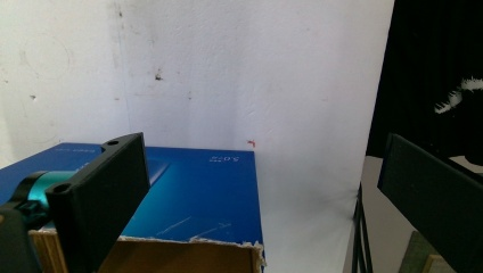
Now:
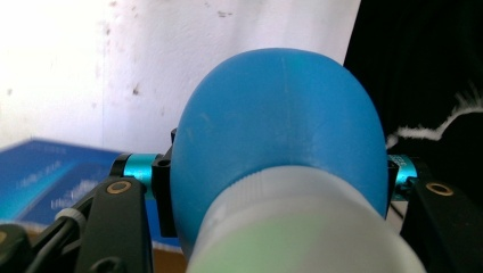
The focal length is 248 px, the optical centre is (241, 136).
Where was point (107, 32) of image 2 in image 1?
[120, 15]
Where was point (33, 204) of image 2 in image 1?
hidden
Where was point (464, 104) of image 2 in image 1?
out of view
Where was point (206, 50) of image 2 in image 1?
[229, 18]
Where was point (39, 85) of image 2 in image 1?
[59, 85]
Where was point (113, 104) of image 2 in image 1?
[136, 94]
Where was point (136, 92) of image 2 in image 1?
[158, 78]
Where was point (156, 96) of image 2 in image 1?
[180, 79]
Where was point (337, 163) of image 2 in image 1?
out of view
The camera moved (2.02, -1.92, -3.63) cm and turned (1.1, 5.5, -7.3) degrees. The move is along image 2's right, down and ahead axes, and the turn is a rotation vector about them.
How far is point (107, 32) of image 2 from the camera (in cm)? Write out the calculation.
Match in image 1: (120, 15)
Lens distortion: small
Without the rotation = (120, 15) rotated by (-1.1, -5.5, 7.3) degrees = (108, -2)
Parallax in y = -2 - 32 = -34 px
Pixels from centre = -2 - 136 = -138 px
Depth = (focal length · move down - pixels from centre · move ahead) / parallax = (248 · (-1.92) - (-138) · (-3.63)) / (-34) = (-476.16 - 500.94) / (-34) = -977.1 / (-34) = 28.7 cm
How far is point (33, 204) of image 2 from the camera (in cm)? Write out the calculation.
Match in image 1: hidden, so can't triangulate
Estimated depth ≈ 20.3 cm
